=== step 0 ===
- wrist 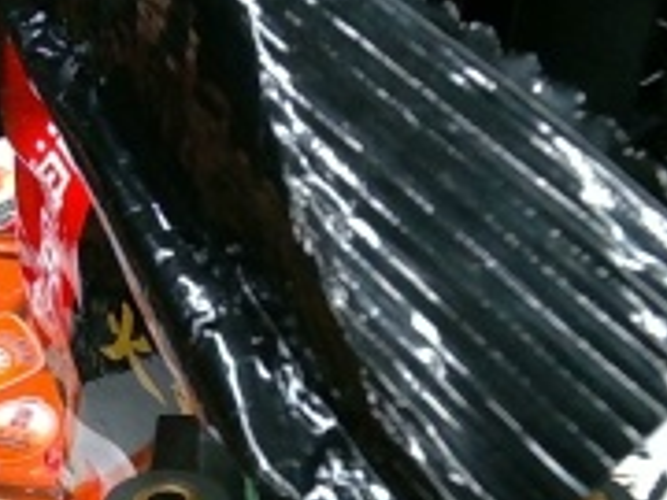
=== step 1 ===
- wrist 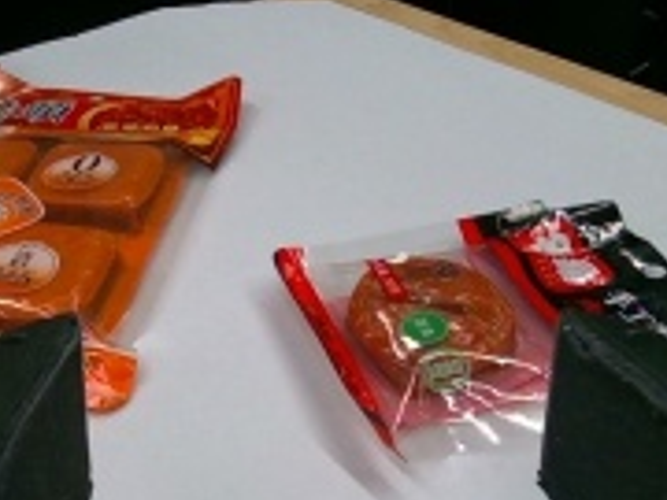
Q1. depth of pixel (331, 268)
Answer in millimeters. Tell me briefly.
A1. 330 mm, roughly.

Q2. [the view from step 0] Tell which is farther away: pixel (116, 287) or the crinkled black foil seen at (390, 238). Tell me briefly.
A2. Pixel (116, 287), by depth.

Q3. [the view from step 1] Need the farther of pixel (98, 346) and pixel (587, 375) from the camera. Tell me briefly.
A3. Pixel (98, 346) is more distant.

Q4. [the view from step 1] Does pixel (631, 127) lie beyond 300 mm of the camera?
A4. yep

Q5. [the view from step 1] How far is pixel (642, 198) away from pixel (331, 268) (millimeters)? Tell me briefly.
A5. 170 mm or so.

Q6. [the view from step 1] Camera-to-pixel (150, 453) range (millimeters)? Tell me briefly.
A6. Its depth is about 268 mm.

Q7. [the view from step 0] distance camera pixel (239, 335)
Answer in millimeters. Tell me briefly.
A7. 68 mm or so.

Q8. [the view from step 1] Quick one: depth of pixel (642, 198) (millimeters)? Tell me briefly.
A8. Around 407 mm.

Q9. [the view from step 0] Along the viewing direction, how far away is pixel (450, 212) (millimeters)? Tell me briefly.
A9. Its depth is about 63 mm.

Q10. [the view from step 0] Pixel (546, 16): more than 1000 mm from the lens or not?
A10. yep

